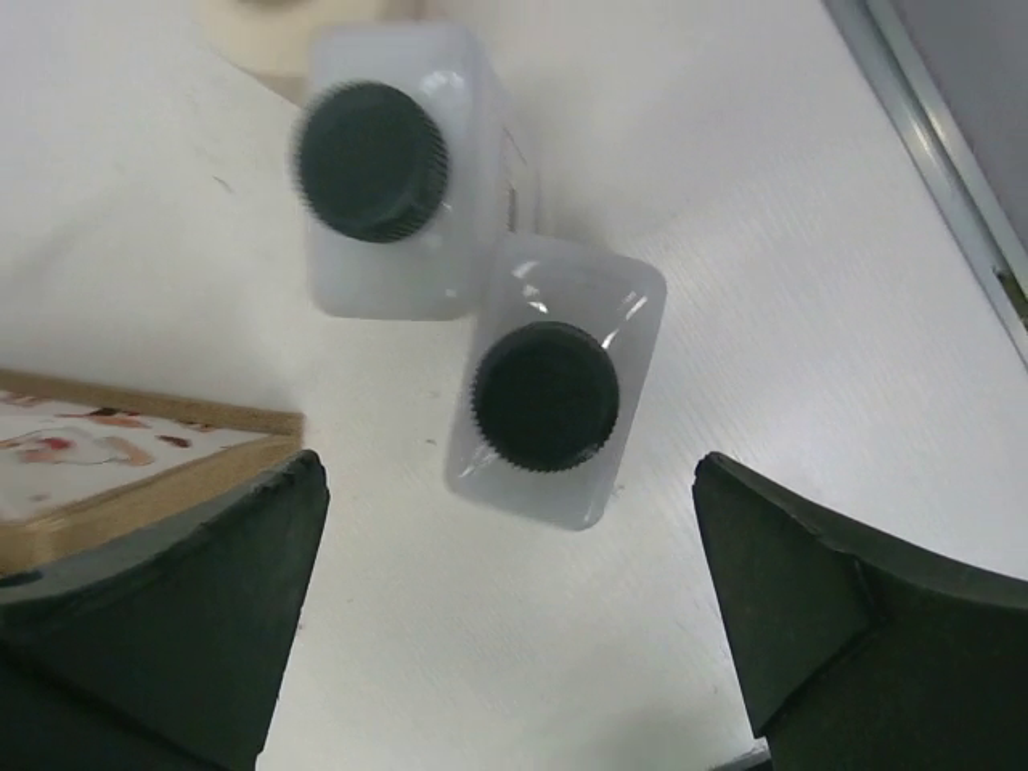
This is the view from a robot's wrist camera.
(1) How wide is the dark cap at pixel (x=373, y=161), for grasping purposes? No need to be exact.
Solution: roughly 34 mm
